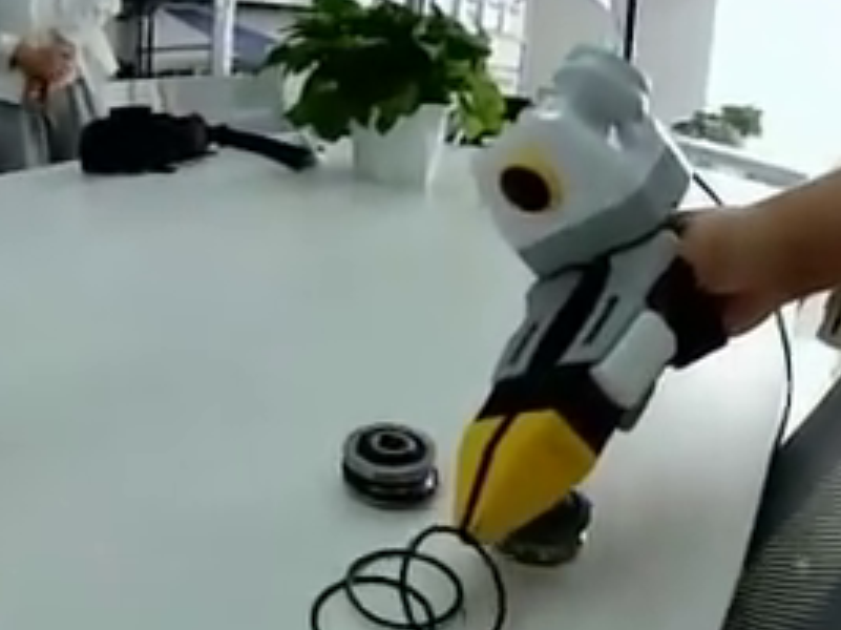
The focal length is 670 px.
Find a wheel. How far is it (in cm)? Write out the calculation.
Location: (389, 458)
Edges: (341, 466), (436, 466)
Span in pixels = 436 - 341 = 95 px
Actual span ~ 4.1 cm
Depth = focal length * actual span / span in pixels = 670 * 4.1 / 95 = 28.9 cm
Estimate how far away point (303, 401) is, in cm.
36.5
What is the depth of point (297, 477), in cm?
30.2
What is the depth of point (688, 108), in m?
4.989
